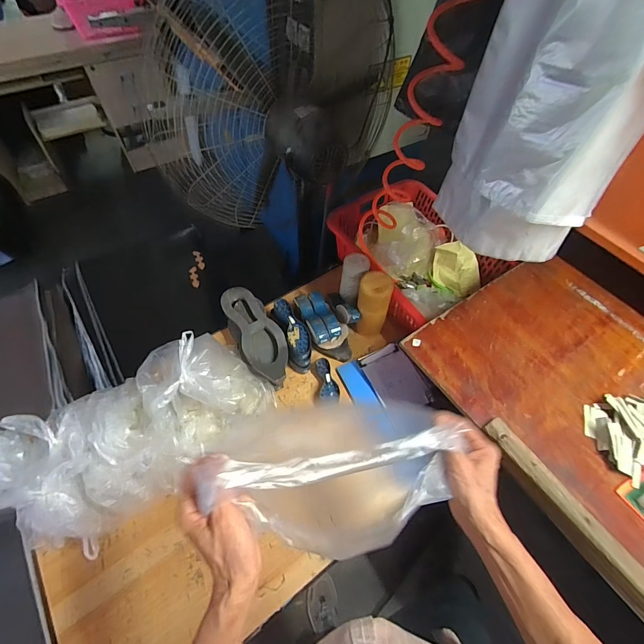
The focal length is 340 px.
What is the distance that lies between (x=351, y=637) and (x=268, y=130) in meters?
0.937

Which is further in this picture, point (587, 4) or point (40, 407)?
point (40, 407)

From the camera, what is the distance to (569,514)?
20.80 inches

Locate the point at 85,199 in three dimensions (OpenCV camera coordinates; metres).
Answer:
(-1.544, -0.802, 2.253)

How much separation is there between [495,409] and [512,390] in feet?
0.180

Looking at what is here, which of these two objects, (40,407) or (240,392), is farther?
(40,407)

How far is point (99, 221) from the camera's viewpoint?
2135 millimetres

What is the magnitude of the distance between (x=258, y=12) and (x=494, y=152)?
3.720ft

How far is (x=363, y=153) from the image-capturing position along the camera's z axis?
1102mm

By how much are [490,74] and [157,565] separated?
3.240ft

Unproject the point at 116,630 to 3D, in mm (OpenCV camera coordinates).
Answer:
(-369, 555, 619)

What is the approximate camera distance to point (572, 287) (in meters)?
0.790

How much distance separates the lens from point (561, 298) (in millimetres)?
779

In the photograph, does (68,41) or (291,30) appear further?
(68,41)

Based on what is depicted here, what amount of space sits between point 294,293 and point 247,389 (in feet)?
1.136

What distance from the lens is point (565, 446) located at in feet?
1.962

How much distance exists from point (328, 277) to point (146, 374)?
531 millimetres

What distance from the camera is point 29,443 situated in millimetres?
690

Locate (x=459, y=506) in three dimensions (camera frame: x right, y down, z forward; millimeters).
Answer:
(167, 225, 420)

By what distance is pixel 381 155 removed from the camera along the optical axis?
42.90 inches

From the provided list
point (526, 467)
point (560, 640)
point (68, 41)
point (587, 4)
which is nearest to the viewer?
point (587, 4)

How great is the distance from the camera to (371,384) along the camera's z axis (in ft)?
2.867

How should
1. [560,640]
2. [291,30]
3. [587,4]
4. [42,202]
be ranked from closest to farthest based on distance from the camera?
[587,4] < [560,640] < [291,30] < [42,202]
